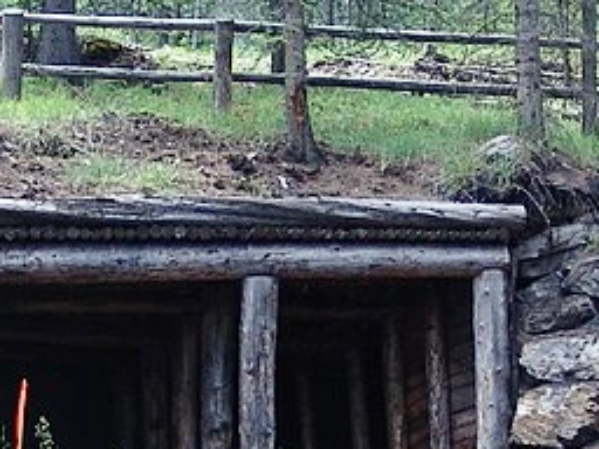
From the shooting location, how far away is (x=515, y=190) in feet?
51.2

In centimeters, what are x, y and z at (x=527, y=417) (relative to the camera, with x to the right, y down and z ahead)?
(205, 173, 1454)

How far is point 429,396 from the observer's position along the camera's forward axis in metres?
16.3

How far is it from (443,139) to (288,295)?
7.99ft

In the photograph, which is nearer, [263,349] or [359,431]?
[263,349]

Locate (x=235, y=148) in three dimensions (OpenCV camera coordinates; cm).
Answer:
(-66, -77, 1674)

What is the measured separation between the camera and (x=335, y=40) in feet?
61.1

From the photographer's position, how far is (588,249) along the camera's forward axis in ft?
50.3

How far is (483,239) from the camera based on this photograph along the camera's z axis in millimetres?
15506

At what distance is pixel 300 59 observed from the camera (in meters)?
16.7

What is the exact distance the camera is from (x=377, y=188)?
52.8 ft

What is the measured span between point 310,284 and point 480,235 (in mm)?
2790

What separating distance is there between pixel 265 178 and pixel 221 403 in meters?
2.26

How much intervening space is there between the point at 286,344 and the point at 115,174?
13.4 ft

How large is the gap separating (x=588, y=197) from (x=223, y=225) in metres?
3.56

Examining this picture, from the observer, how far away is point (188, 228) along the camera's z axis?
48.0 ft

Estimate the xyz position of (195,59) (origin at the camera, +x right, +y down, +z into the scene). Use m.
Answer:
(-1.55, -2.45, 24.59)

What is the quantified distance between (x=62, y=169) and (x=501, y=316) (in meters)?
4.36

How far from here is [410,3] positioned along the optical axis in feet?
58.9
